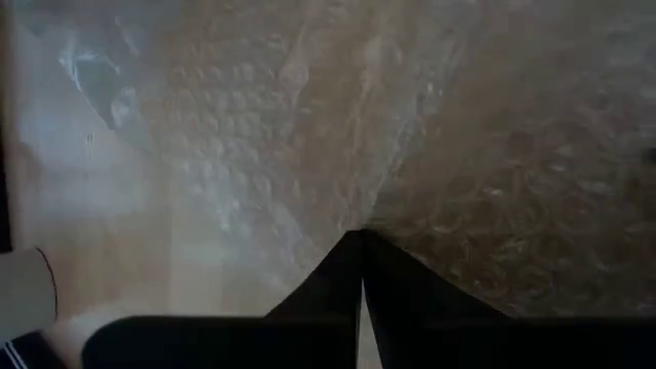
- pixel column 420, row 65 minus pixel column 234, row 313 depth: -0.048 meters.
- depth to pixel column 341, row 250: 0.088 meters.
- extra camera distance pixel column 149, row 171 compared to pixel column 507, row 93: 0.071 meters.
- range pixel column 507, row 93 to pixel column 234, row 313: 0.120 meters.
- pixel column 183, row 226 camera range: 0.139 meters.
